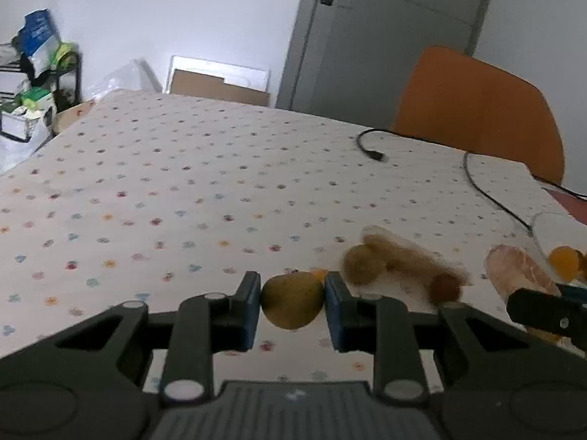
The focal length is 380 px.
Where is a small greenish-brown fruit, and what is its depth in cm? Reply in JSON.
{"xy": [291, 299], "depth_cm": 13.8}
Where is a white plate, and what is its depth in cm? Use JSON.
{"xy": [554, 229], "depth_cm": 35.0}
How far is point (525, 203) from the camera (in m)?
0.472
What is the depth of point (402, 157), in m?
0.492
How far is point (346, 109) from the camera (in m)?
1.770
